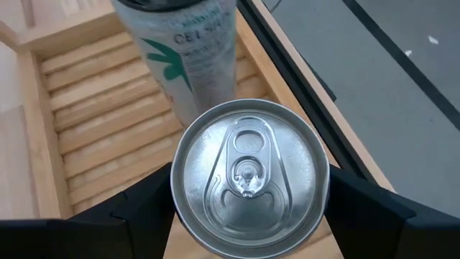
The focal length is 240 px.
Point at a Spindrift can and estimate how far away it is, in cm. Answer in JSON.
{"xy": [249, 171], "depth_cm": 8.2}
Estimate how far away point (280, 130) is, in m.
0.09
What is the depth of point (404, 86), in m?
1.14
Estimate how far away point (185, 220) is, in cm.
7.9
